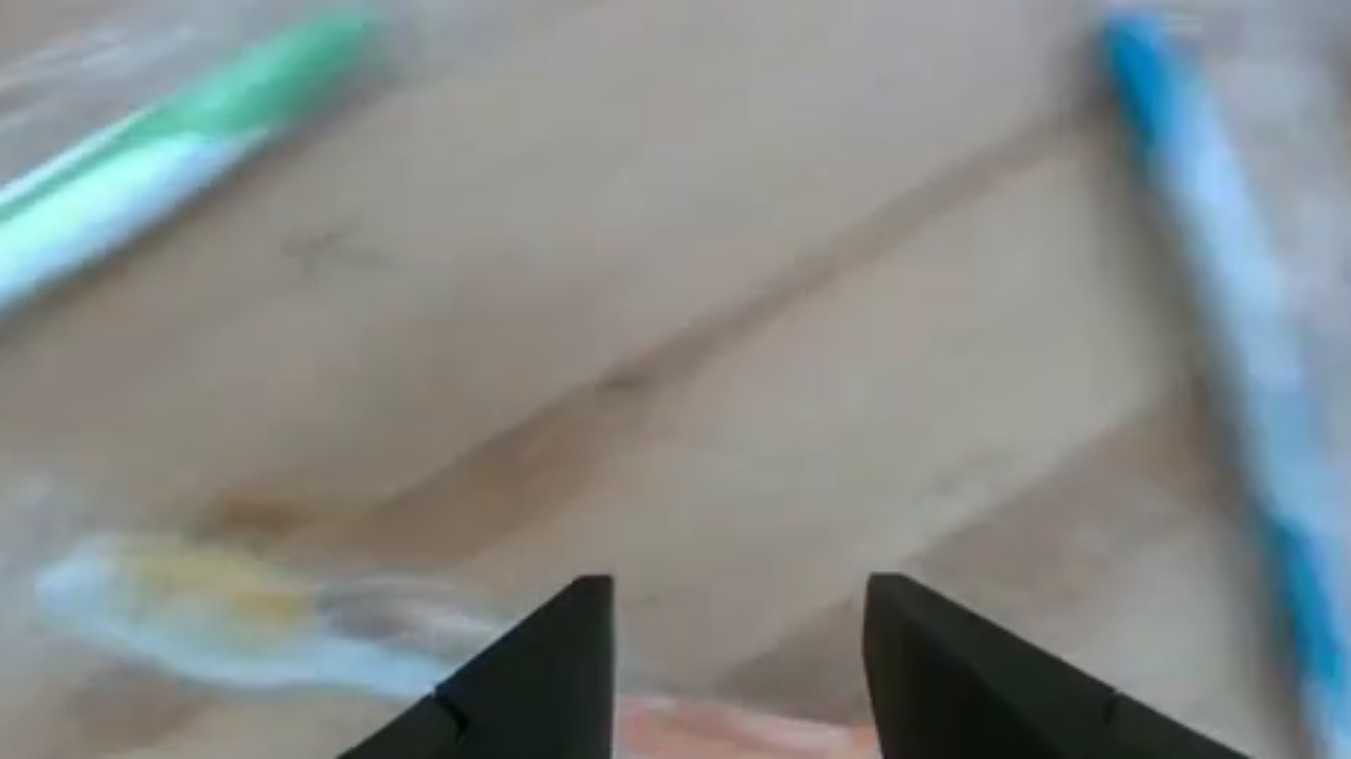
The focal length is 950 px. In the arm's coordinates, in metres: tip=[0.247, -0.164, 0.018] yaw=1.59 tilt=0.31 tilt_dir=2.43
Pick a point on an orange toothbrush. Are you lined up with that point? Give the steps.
Orange toothbrush: at (266, 617)
Spot straight below the gripper: (675, 547)
Error right in the picture: about -0.057 m
Error up in the picture: about -0.008 m
Picture right, in the arm's axes = (cos(yaw), sin(yaw)) = (cos(1.59), sin(1.59)) = (-0.019, 1.000)
Picture up, in the arm's axes = (-sin(yaw), cos(yaw)) = (-1.000, -0.019)
Move = error right * picture right + error up * picture up = -0.057 * (-0.019, 1.000) + (-0.008) * (-1.000, -0.019) = (0.009, -0.057) m
Goal = tip + move = (0.247, -0.164) + (0.009, -0.057) = (0.256, -0.221) m
Distance to move = sqrt(0.009^2 + (-0.057)^2) = 0.058 m
Lined up (within 0.02 m)? 0.058 >= 0.02, so no
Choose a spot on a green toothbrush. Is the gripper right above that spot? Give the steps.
Green toothbrush: at (33, 211)
Spot straight below the gripper: (675, 547)
Error right in the picture: about -0.082 m
Error up in the picture: about 0.047 m
Picture right, in the arm's axes = (cos(yaw), sin(yaw)) = (cos(1.59), sin(1.59)) = (-0.019, 1.000)
Picture up, in the arm's axes = (-sin(yaw), cos(yaw)) = (-1.000, -0.019)
Move = error right * picture right + error up * picture up = -0.082 * (-0.019, 1.000) + 0.047 * (-1.000, -0.019) = (-0.045, -0.083) m
Goal = tip + move = (0.247, -0.164) + (-0.045, -0.083) = (0.202, -0.247) m
Distance to move = sqrt((-0.045)^2 + (-0.083)^2) = 0.094 m
Lined up (within 0.02 m)? 0.094 >= 0.02, so no
